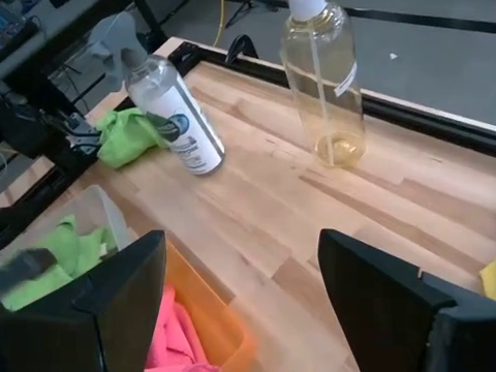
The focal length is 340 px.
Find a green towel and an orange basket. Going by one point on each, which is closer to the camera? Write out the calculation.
Green towel: pixel (129, 135), depth: about 63.8 cm
Orange basket: pixel (227, 340), depth: about 39.8 cm
Depths: 39.8 < 63.8
Closer: orange basket
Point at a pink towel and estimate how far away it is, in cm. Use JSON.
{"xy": [175, 355], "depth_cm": 36.4}
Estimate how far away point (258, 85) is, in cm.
64.5
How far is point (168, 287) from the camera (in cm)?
44.7
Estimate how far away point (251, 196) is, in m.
0.51
